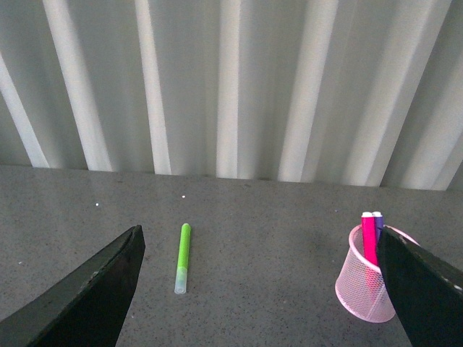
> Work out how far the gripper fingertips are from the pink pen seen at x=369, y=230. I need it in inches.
Approximately 11.4in.
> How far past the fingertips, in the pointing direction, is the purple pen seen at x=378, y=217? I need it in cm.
Approximately 19.5cm.
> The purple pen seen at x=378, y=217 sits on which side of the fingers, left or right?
Right.
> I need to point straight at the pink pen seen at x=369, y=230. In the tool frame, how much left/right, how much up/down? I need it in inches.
6.1in right and 6.2in down.
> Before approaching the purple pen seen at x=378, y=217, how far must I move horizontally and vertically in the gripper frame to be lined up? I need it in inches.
6.6in right and 5.6in down.
